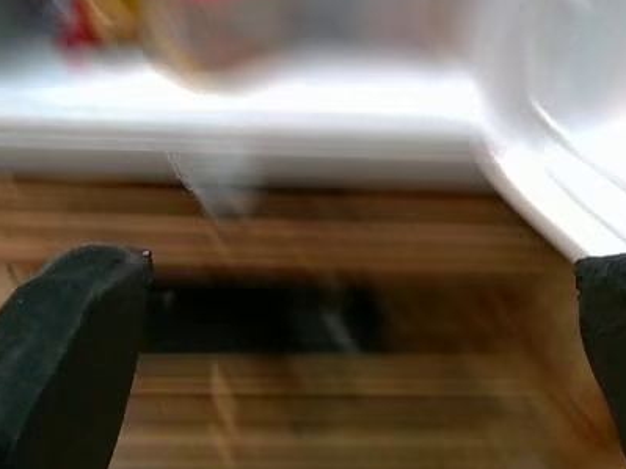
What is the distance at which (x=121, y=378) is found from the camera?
0.285 ft

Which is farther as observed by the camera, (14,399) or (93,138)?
(93,138)

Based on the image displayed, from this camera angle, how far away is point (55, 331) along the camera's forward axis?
0.224 ft

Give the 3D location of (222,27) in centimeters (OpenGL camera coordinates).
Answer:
(-5.1, 11.8, -35.5)

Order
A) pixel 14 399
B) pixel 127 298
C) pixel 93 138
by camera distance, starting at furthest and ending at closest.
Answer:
1. pixel 93 138
2. pixel 127 298
3. pixel 14 399

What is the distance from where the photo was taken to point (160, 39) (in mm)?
357

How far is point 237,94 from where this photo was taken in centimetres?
34.2

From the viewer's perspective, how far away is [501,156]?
286 millimetres

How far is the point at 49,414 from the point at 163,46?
323mm

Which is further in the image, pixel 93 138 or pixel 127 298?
pixel 93 138

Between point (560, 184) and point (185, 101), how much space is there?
0.625ft

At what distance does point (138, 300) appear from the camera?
92mm

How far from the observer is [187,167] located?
0.33 m

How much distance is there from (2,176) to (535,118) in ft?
0.89

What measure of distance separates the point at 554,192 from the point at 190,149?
18.0cm

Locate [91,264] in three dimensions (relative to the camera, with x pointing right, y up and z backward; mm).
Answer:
(-28, -4, -82)

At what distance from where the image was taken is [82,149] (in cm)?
31.6

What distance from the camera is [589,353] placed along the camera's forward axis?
0.10 metres

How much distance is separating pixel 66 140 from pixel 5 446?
280mm

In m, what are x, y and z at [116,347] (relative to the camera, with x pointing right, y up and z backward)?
(-0.026, -0.015, -0.084)

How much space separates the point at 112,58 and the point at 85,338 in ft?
1.02

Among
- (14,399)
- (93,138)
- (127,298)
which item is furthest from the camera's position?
(93,138)
